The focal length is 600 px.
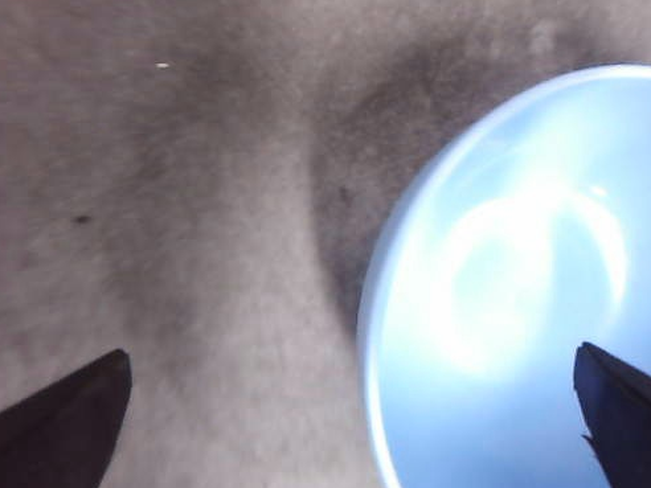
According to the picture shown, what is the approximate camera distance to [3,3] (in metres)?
0.159

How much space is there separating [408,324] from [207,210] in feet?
0.226

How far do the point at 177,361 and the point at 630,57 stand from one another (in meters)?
0.178

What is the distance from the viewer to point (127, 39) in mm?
166

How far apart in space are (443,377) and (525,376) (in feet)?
0.100

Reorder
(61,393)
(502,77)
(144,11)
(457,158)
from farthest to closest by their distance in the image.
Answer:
1. (502,77)
2. (144,11)
3. (457,158)
4. (61,393)

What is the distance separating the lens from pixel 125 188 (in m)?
0.169

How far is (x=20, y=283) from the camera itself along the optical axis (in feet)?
0.544

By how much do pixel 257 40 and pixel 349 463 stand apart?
0.434ft

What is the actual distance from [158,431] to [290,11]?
12.7 centimetres

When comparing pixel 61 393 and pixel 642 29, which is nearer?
pixel 61 393

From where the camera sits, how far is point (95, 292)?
6.71 inches

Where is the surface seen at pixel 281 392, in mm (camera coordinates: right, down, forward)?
(-13, 45, 184)

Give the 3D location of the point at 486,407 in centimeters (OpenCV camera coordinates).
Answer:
(5.1, 5.2, 19.0)

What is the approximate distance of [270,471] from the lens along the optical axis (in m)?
0.186

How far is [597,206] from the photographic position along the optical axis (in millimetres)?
192

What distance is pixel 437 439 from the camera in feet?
0.574

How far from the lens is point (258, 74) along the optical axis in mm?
174

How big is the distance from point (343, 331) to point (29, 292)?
0.289 feet

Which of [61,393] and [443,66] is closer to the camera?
[61,393]

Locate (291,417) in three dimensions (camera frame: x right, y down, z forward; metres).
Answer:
(-0.010, 0.052, 0.185)

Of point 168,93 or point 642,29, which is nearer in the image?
point 168,93

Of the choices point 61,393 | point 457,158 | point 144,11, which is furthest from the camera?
point 144,11
